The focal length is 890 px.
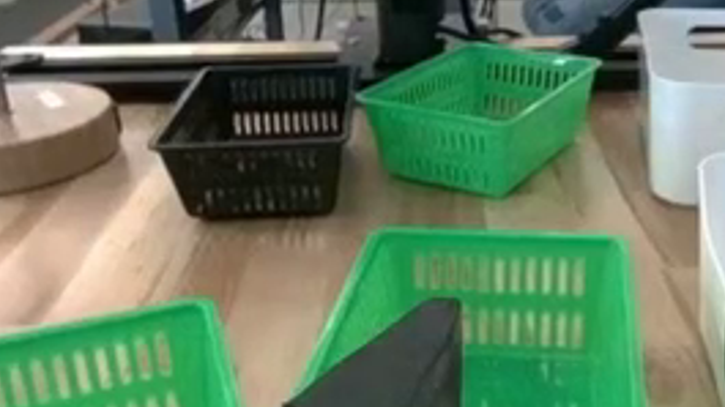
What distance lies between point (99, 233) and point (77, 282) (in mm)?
54

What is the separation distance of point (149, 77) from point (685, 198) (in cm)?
46.6

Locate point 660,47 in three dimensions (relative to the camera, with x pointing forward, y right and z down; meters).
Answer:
(0.662, 0.232, -0.122)

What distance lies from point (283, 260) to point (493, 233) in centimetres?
14.4

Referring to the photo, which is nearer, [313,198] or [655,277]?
[655,277]

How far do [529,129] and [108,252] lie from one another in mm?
255

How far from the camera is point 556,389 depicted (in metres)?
0.376

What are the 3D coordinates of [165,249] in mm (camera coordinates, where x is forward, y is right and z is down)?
(517, -105, 25)

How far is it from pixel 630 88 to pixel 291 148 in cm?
34.7

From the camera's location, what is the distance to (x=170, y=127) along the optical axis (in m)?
0.563

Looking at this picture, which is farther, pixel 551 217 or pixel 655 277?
pixel 551 217

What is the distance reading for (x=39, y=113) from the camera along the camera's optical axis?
652mm

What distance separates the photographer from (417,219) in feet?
1.747

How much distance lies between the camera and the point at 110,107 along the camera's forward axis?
66.3cm

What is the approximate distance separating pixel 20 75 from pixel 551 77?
465mm

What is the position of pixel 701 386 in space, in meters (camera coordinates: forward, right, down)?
(0.365, 0.146, 0.080)

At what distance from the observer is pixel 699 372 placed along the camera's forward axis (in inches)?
14.70

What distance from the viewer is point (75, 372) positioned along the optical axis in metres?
0.351

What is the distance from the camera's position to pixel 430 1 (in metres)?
0.715

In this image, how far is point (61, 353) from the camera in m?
0.348
